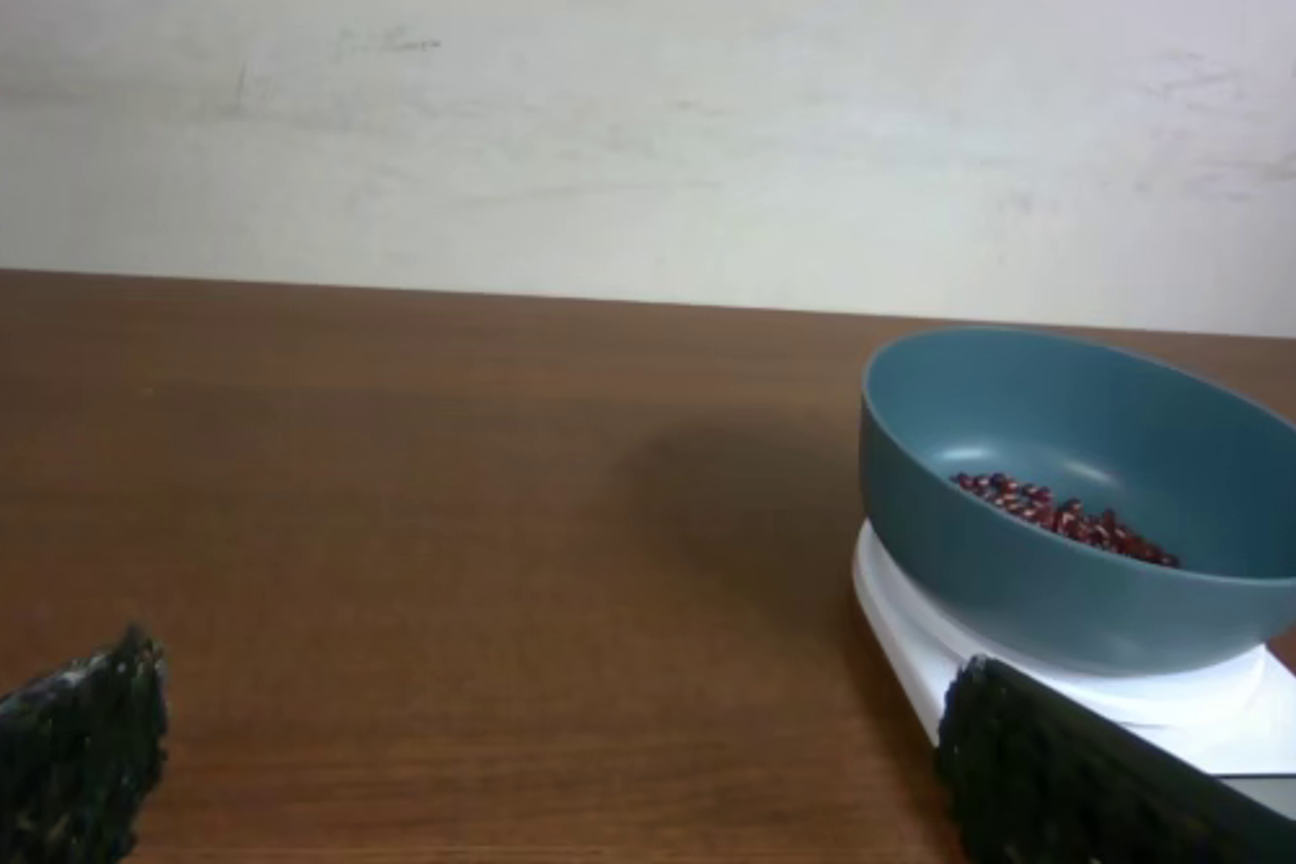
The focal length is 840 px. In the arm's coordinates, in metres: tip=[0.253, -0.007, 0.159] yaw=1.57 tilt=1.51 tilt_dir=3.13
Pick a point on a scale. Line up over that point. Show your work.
Scale: at (1188, 694)
Going straight down, the gripper lands: below the image
Error right in the image ≈ 0.227 m
Error up in the image ≈ 0.134 m
Image right, in the arm's axes = (cos(yaw), sin(yaw)) = (cos(1.57), sin(1.57)) = (0.001, 1.000)
Image up, in the arm's axes = (-sin(yaw), cos(yaw)) = (-1.000, 0.001)
Move = error right × image right + error up × image up = 0.227 × (0.001, 1.000) + 0.134 × (-1.000, 0.001) = (-0.134, 0.227) m
Target = tip + move = (0.253, -0.007) + (-0.134, 0.227) = (0.119, 0.220) m
Distance to move = √((-0.134)² + 0.227²) = 0.264 m
Already lined up (within 0.02 m)? 0.264 ≥ 0.02, so no
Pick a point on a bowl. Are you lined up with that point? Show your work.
Bowl: at (1108, 492)
Going straight down, the gripper lands: below the image
Error right in the image ≈ 0.250 m
Error up in the image ≈ 0.236 m
Image right, in the arm's axes = (cos(yaw), sin(yaw)) = (cos(1.57), sin(1.57)) = (0.001, 1.000)
Image up, in the arm's axes = (-sin(yaw), cos(yaw)) = (-1.000, 0.001)
Move = error right × image right + error up × image up = 0.250 × (0.001, 1.000) + 0.236 × (-1.000, 0.001) = (-0.236, 0.250) m
Target = tip + move = (0.253, -0.007) + (-0.236, 0.250) = (0.017, 0.243) m
Distance to move = √((-0.236)² + 0.250²) = 0.344 m
Lined up (within 0.02 m)? 0.344 ≥ 0.02, so no
